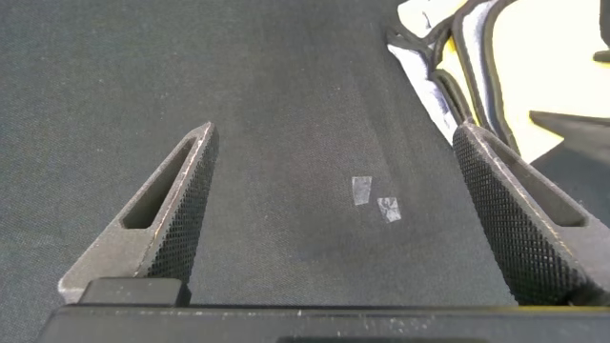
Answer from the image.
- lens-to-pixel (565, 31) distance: 11 inches
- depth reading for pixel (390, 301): 12 inches
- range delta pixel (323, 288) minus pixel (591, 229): 9 inches
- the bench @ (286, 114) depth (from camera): 12 inches
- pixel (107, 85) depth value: 11 inches
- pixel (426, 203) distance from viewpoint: 13 inches
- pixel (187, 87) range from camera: 11 inches
